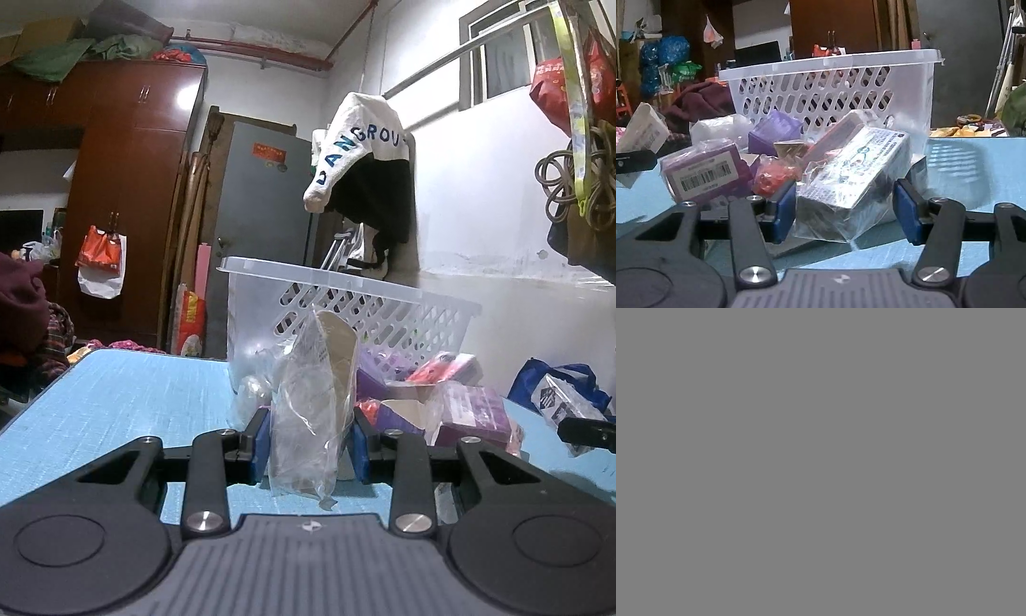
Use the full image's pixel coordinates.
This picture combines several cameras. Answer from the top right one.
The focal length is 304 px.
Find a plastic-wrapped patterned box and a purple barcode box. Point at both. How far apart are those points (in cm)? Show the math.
Plastic-wrapped patterned box: pixel (854, 183), depth ≈ 12.7 cm
Purple barcode box: pixel (706, 173), depth ≈ 19.2 cm
Difference across the image ≈ 10.2 cm
Depth difference = 19.2 - 12.7 = 6.5 cm
Straight-line distance = √(difference across the image² + depth difference²) = √(10.2² + 6.5²) = 12.1 cm
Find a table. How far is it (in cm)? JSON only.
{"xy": [1012, 191], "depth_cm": 24.2}
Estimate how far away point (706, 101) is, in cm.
111.8
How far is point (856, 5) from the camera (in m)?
2.456
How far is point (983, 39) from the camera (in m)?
2.481
